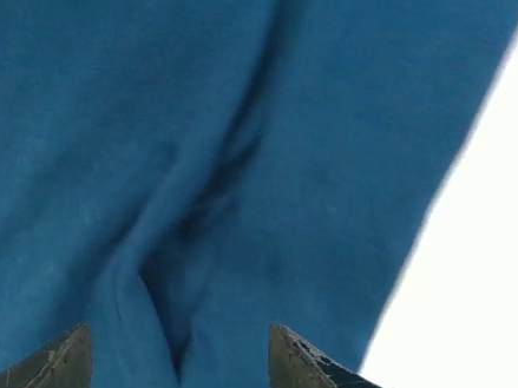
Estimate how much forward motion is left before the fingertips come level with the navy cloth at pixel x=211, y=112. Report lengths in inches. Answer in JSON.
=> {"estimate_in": 3.6}
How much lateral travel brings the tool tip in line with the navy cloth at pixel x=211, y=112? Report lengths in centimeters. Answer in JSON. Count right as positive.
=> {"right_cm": 1.2}
